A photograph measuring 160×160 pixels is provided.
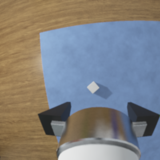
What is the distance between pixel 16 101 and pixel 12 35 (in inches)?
27.07

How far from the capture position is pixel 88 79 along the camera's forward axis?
0.46m

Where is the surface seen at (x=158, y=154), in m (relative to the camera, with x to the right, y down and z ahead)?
(0.384, 0.384, 0.445)

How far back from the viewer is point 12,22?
113.2 cm

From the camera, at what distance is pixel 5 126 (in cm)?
114.6

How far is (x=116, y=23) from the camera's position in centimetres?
45.2

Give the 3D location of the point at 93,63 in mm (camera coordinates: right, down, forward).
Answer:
(51, -61, 459)

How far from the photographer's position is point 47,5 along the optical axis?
1.11m

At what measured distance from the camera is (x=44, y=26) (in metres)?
1.11

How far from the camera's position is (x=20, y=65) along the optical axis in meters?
1.13

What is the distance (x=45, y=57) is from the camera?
469mm

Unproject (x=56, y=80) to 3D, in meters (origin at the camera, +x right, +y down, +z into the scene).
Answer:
(-0.092, 0.003, 0.467)

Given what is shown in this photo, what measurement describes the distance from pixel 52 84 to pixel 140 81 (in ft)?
1.14

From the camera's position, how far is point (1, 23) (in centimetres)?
114.2
